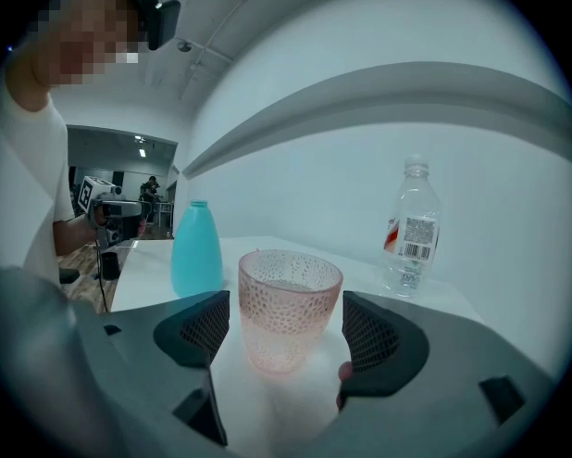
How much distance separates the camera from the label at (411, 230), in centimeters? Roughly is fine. 12 centimeters.
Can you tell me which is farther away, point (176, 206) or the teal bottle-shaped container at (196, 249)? Point (176, 206).
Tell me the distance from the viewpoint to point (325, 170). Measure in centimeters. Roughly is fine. 61 centimeters.
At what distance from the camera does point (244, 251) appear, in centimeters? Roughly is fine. 44 centimeters.
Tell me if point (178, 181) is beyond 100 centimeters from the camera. Yes.
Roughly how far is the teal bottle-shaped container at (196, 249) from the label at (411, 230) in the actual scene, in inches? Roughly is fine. 10 inches.
